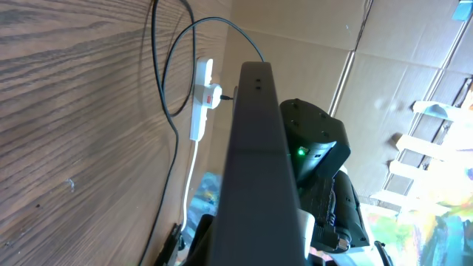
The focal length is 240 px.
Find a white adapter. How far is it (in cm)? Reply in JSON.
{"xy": [208, 91], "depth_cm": 54.4}
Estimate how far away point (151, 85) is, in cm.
32.7
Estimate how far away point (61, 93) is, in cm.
17.7
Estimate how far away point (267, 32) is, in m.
0.84
